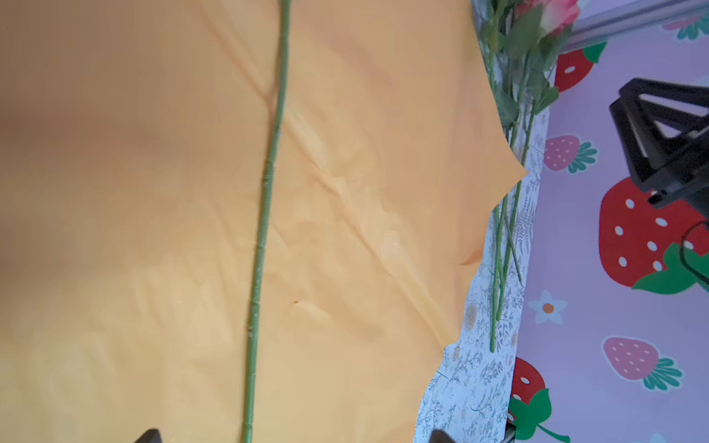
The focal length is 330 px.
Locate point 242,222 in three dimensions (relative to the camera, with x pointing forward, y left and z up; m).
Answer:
(0.195, 0.070, -0.001)

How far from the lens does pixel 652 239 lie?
24.51 inches

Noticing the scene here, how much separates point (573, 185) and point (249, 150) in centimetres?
67.5

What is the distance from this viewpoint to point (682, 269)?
0.598 m

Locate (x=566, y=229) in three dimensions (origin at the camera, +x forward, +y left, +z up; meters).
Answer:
(0.689, -0.384, -0.019)

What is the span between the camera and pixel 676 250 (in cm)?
60.6

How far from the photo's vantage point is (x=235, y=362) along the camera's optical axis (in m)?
0.193

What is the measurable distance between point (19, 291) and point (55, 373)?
39mm

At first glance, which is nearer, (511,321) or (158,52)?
(158,52)

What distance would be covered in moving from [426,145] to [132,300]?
0.299 m

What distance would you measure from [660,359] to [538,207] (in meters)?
0.292

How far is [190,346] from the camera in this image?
16.9 cm

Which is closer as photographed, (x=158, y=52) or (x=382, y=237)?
(x=158, y=52)

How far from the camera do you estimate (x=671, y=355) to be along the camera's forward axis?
23.19 inches

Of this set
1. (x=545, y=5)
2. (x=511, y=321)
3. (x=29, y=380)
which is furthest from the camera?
(x=511, y=321)

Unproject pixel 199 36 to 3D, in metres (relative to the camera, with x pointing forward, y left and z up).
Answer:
(0.173, 0.083, 0.092)

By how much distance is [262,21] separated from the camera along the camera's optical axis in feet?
0.664

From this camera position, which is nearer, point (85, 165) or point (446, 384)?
point (85, 165)

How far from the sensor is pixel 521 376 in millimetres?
695

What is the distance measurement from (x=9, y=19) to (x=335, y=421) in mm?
306

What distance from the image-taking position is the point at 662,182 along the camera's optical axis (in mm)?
305

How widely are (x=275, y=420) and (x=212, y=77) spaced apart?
0.214 metres

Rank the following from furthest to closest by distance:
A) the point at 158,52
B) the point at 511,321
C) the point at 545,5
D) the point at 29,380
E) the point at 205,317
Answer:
the point at 511,321 > the point at 545,5 > the point at 205,317 > the point at 158,52 > the point at 29,380
